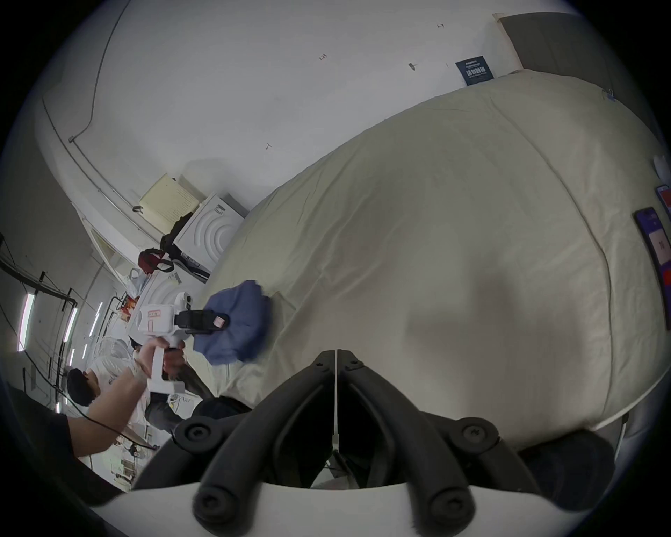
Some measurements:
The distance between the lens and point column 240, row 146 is 1.120 m.
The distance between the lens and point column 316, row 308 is 0.321 m.
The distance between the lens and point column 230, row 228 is 1.401 m.
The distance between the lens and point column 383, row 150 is 0.522 m.
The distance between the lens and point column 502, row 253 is 0.177 m.
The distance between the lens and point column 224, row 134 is 1.036 m.
